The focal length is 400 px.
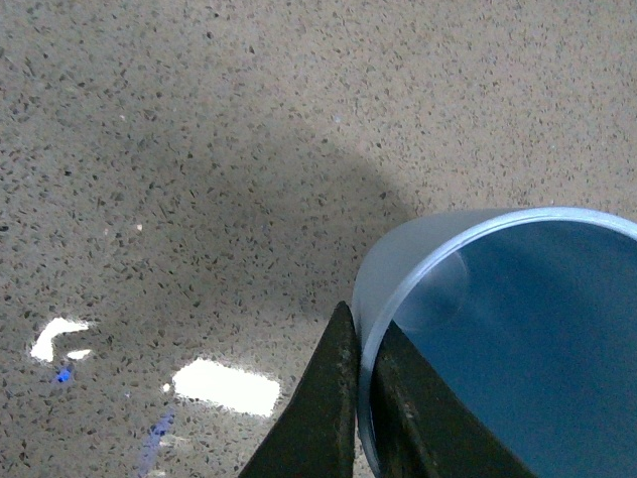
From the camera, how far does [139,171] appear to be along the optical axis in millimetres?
160

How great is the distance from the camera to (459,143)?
0.223 meters

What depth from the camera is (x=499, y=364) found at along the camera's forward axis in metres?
0.143

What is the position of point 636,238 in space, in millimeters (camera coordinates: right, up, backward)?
(63, 0, -79)

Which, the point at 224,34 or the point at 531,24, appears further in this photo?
the point at 531,24

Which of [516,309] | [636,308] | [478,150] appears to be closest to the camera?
[636,308]

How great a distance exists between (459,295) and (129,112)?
0.155 meters

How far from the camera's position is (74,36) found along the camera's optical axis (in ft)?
0.500

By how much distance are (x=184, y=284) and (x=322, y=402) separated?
113 millimetres

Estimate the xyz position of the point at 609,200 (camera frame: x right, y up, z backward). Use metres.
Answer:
(0.199, 0.027, -0.274)

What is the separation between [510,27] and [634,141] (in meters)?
0.133

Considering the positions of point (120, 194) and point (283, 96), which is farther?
point (283, 96)

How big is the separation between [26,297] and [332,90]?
0.154 metres

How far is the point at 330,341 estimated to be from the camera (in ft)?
0.272

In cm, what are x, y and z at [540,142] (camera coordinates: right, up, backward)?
(13.8, 6.0, -24.9)

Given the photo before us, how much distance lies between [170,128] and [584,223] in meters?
0.148

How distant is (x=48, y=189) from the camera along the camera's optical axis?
147 millimetres

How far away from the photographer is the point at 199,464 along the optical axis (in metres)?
0.165

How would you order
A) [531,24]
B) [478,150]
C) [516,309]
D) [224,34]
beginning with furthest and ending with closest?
[531,24] → [478,150] → [224,34] → [516,309]

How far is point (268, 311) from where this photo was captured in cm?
17.9

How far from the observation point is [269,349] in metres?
0.179

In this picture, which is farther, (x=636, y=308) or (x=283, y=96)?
(x=283, y=96)
